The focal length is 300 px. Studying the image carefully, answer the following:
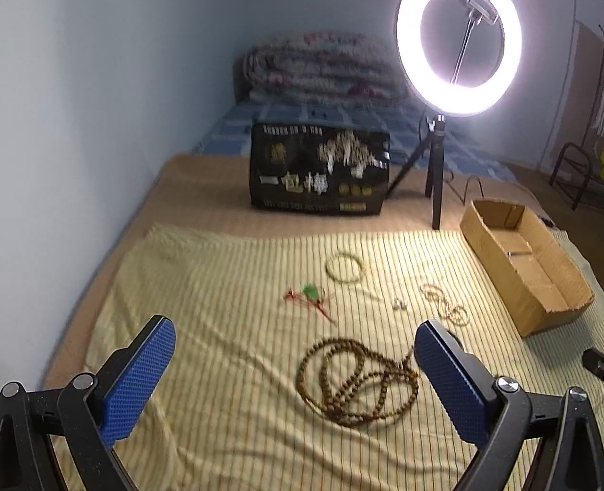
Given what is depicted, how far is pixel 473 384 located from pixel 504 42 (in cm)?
54.4

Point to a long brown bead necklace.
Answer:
(353, 382)

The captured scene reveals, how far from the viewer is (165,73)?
514 mm

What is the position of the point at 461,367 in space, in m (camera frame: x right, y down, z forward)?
(0.049, 0.038, 0.075)

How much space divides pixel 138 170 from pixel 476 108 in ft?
2.047

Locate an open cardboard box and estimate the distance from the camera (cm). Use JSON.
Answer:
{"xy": [526, 260], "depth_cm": 43.2}

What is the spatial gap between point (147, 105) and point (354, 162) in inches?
16.17

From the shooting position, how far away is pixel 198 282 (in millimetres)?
367

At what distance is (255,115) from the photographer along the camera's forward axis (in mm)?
988

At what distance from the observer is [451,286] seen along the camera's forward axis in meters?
0.394

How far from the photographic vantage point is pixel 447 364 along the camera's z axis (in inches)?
3.18

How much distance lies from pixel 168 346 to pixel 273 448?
0.201m

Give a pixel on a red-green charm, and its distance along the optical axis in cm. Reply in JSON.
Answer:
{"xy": [310, 295], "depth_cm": 37.1}

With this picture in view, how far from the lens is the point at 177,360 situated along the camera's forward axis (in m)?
0.286

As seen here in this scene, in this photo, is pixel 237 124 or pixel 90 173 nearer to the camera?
pixel 90 173

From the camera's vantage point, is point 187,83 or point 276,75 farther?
point 276,75

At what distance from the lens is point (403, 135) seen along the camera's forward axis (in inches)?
36.65

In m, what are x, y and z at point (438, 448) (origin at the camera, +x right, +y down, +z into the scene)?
(0.139, 0.205, 0.224)

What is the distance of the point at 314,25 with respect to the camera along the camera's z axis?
3.925 feet

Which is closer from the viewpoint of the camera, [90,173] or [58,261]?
[58,261]
